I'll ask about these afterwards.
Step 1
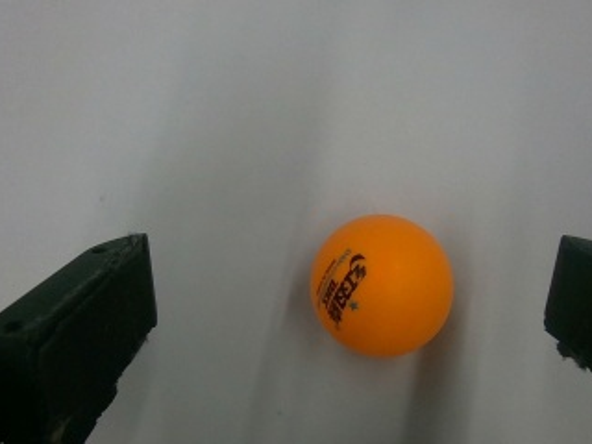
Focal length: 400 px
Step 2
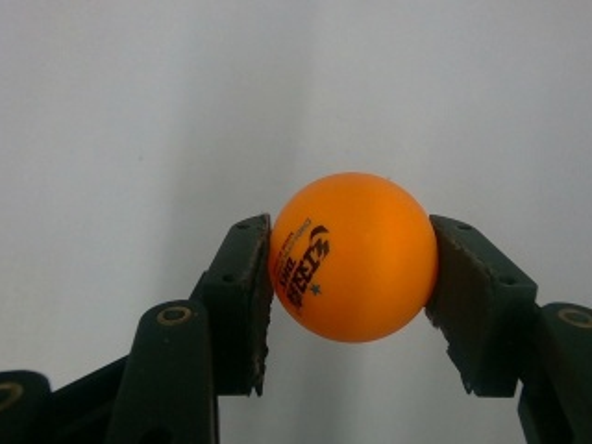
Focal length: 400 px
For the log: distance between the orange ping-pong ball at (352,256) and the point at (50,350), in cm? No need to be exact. 21
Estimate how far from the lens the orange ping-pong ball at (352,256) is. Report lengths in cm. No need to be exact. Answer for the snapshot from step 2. 7
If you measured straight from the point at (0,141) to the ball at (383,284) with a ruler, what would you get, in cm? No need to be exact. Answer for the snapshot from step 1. 18
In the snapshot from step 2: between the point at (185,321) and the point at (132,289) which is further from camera point at (132,289)
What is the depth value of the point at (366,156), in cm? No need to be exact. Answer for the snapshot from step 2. 19
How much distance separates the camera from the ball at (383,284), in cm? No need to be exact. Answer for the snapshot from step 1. 10
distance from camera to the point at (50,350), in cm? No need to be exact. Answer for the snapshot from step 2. 22
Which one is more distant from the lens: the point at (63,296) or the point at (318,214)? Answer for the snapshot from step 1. point at (318,214)
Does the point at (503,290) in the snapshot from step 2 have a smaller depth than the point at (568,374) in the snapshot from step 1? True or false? True
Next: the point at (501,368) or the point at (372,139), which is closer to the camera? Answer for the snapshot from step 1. point at (501,368)
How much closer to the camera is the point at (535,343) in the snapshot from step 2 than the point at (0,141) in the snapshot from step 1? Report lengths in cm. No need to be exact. 12
